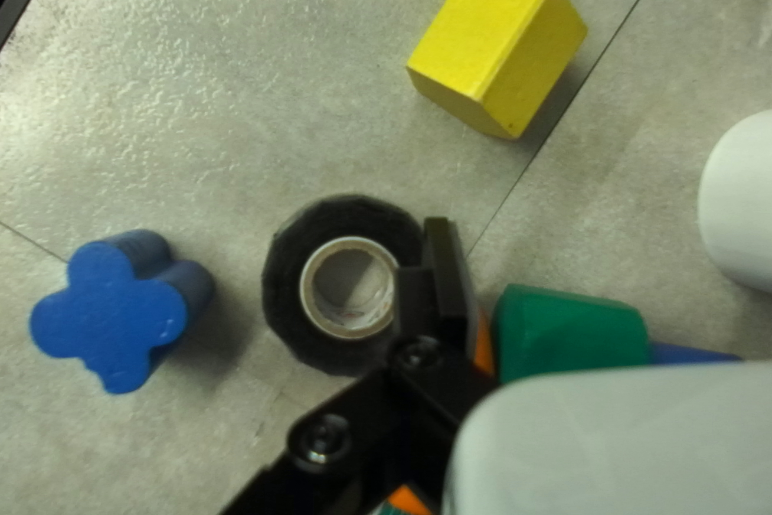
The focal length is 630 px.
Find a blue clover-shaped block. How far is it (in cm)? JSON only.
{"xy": [108, 313], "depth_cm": 17.7}
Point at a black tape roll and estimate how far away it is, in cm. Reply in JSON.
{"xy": [287, 290], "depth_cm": 19.0}
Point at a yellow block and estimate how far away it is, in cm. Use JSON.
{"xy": [491, 42], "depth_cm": 18.0}
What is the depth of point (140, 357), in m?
0.178
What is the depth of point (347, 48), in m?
0.214
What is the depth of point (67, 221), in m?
0.214
